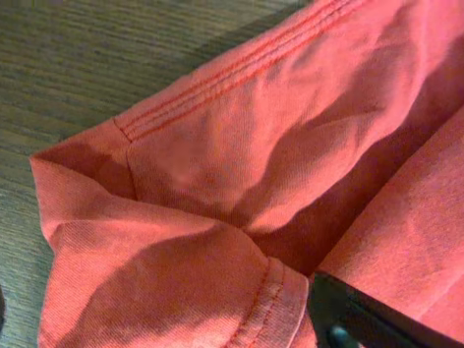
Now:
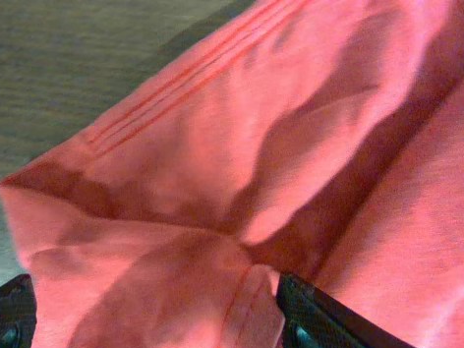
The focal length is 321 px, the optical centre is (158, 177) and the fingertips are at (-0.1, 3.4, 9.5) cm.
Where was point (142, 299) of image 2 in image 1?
[155, 278]
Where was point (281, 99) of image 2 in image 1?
[297, 111]
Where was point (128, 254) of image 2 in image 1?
[145, 235]
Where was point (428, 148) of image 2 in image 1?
[421, 168]
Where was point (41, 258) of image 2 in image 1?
[65, 229]
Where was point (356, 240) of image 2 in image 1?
[352, 241]
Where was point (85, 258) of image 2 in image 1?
[105, 234]
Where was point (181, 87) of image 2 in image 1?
[210, 88]
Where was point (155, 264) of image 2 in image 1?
[169, 248]
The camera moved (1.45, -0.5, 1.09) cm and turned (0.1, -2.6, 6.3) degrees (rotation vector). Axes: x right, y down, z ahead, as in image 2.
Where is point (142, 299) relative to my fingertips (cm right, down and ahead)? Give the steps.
Match in image 1: (155, 278)
Lens distortion: small
With the camera's turn undone = (155, 278) rotated by (-0.1, 2.6, -6.3) degrees = (181, 278)
Disparity in x = 181 - 142 = 39 px
Pixels from centre = 181 - 158 = 23 px
Depth = (focal length * move right - pixels from centre * move ahead) / disparity = (321 * 1.45 - 23 * 1.09) / 39 = (465.45 - 25.07) / 39 = 440.38 / 39 = 11.3 cm
Right of the camera = (x - centre x) * depth / focal length = (142 - 158) * 11.3 / 321 = -0.6 cm
Down from the camera = (y - centre y) * depth / focal length = (299 - 177) * 11.3 / 321 = 4.3 cm
From the fingertips = (right, down, depth) - fingertips = (-0.6, 4.3, 11.3) - (-0.1, 3.4, 9.5) = (-0.5, 0.9, 1.8) cm
Would the fingertips close on that exact spot? maybe
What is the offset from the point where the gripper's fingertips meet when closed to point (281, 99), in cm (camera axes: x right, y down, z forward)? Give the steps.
Match in image 1: (297, 111)
Lens distortion: small
With the camera's turn undone = (297, 111) rotated by (-0.1, 2.6, -6.3) degrees = (306, 94)
Disparity in x = 306 - 281 = 25 px
Pixels from centre = 306 - 158 = 148 px
Depth = (focal length * move right - pixels from centre * move ahead) / disparity = (321 * 1.45 - 148 * 1.09) / 25 = (465.45 - 161.32) / 25 = 304.13 / 25 = 12.2 cm
Right of the camera = (x - centre x) * depth / focal length = (281 - 158) * 12.2 / 321 = 4.7 cm
Down from the camera = (y - centre y) * depth / focal length = (99 - 177) * 12.2 / 321 = -3.0 cm
From the fingertips = (right, down, depth) - fingertips = (4.7, -3.0, 12.2) - (-0.1, 3.4, 9.5) = (4.8, -6.4, 2.7) cm
Would the fingertips close on that exact spot? no
